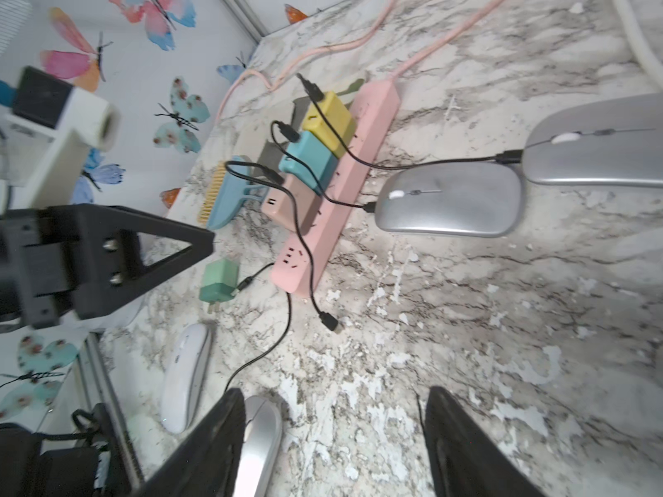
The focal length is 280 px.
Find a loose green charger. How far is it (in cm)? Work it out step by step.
Pixel: (220, 280)
Edges: (213, 310), (225, 258)
Size in the image = √((225 - 213)² + (310 - 258)²) = 53 px
Actual size ≈ 6.6 cm
Depth = focal length · actual size / size in the image = 280 · 6.6 / 53 = 34.9 cm
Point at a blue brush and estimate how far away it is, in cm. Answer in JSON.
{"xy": [228, 193], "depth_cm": 44.1}
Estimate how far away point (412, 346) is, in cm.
20.8
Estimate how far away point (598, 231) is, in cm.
17.1
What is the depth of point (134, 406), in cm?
39.1
